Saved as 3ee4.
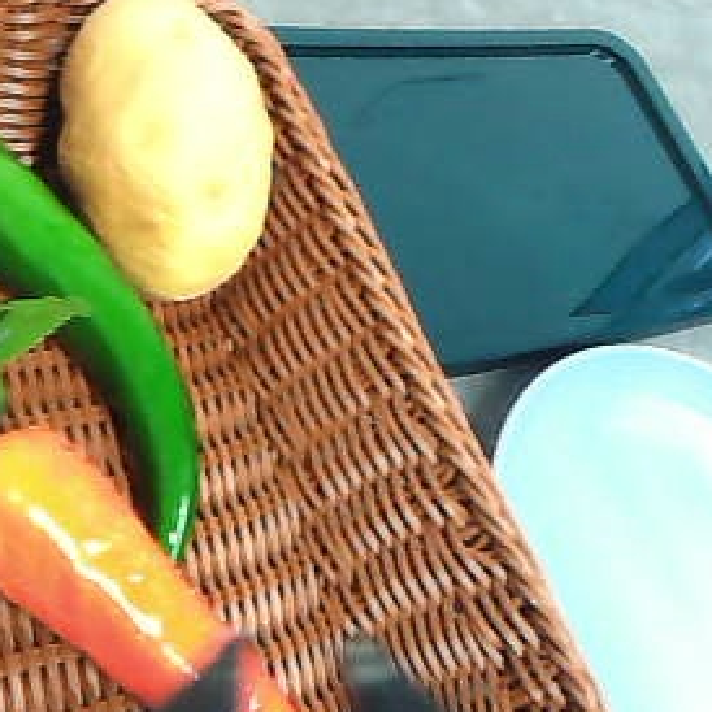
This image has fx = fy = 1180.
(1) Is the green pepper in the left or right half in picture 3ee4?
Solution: Left
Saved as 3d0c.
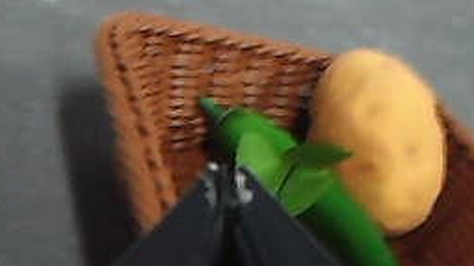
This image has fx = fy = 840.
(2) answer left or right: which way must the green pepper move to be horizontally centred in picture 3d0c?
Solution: Left
